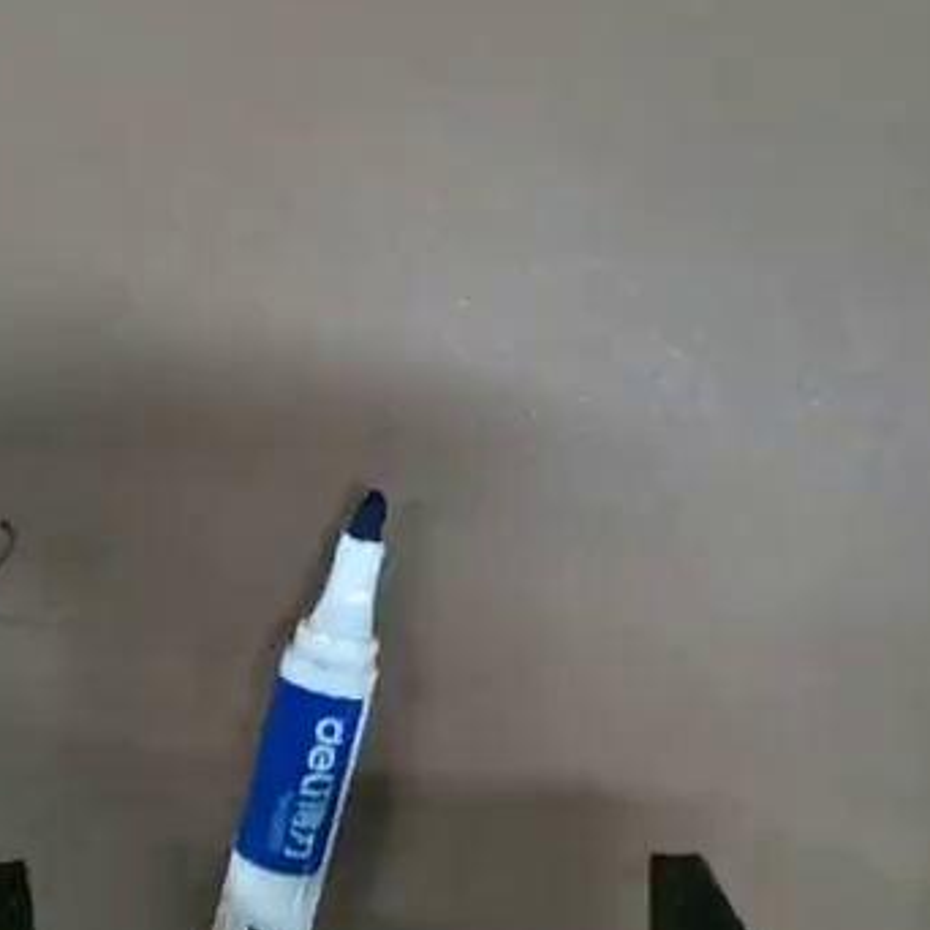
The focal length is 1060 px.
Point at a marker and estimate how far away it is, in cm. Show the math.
Pixel: (316, 716)
Endpoints: (247, 812), (336, 836)
Size in the image = sqrt((336 - 247)^2 + (836 - 812)^2) = 92 px
Physical size ≈ 1.4 cm
Distance from the camera = focal length * physical size / size in the image = 1060 * 1.4 / 92 = 16.1 cm
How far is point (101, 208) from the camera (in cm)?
16.1
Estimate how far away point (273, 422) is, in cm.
16.3
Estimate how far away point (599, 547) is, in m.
0.165
